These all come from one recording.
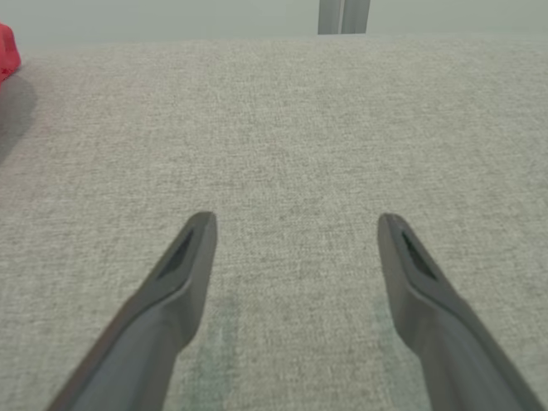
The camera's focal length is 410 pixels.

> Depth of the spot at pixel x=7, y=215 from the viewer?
14.9 cm
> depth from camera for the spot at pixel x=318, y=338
11.2 cm
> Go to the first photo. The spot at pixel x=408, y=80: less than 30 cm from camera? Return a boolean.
true
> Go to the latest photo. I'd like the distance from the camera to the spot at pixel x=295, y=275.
12.7 cm
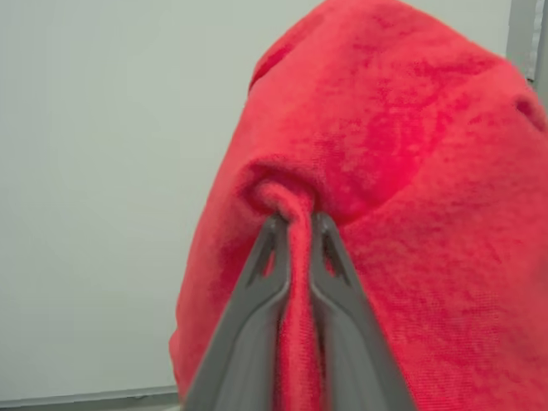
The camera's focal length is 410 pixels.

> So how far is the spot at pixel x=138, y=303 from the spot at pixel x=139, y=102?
33.4 cm
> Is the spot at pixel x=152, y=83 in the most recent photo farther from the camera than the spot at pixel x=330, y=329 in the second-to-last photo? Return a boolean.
true
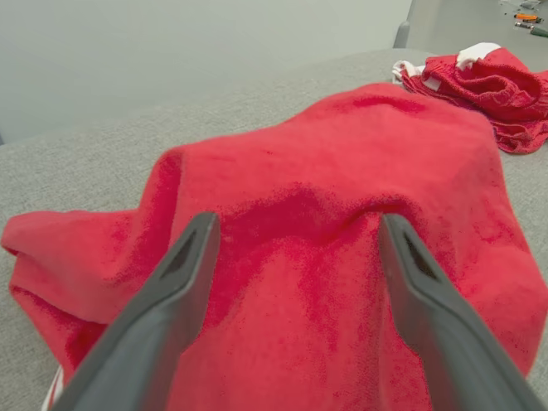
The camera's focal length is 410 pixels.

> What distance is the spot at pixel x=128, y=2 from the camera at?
56.3 cm
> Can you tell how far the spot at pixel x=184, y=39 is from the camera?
64.8 cm
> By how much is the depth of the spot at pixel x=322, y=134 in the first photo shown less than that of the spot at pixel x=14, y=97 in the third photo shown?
36.1 cm
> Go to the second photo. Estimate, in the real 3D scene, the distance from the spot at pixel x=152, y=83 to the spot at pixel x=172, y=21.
7.7 cm
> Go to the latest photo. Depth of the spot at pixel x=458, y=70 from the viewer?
39.7 cm
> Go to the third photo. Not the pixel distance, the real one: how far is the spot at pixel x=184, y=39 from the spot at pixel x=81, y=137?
40.3 cm
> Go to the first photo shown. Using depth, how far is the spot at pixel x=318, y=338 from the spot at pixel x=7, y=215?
12.0 cm
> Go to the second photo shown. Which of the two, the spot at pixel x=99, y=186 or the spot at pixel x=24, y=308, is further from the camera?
the spot at pixel x=24, y=308
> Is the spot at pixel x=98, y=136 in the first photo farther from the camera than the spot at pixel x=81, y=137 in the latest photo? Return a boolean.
false
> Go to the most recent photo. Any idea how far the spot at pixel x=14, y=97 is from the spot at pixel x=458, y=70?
55.0 cm
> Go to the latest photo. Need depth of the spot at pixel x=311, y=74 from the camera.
45.0 cm
